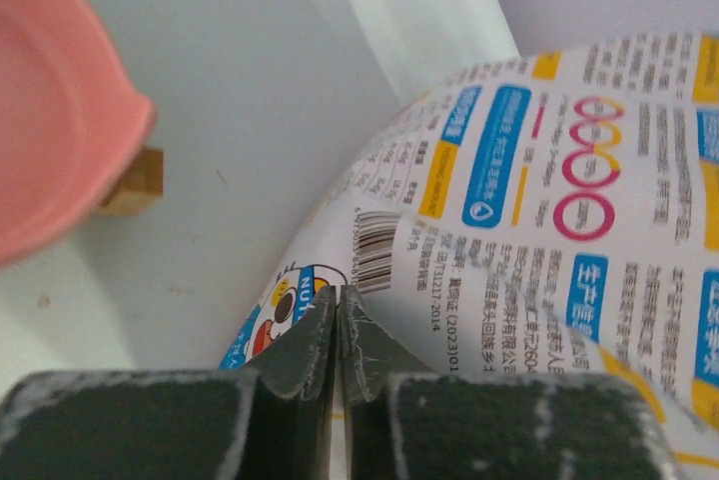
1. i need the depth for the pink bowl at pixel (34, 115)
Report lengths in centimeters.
approximately 16 centimetres
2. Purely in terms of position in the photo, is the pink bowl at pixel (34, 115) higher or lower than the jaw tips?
higher
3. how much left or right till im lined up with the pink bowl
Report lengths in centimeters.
left 12 centimetres
